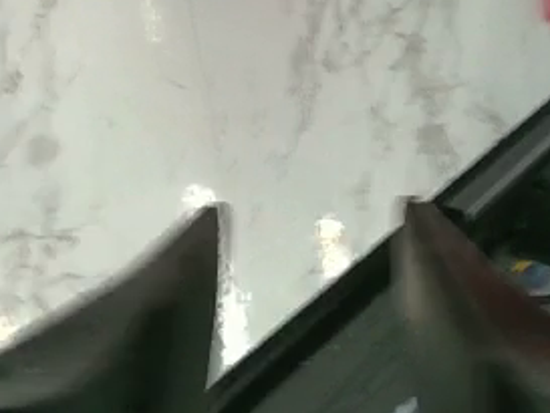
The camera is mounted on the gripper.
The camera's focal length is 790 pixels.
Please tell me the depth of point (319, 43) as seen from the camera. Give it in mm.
390 millimeters
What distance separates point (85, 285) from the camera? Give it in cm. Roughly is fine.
34 centimeters
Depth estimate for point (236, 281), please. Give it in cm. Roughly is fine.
41 centimeters
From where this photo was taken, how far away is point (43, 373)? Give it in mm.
74 millimeters
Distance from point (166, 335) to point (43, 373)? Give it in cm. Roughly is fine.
2 centimeters
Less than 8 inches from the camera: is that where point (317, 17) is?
no
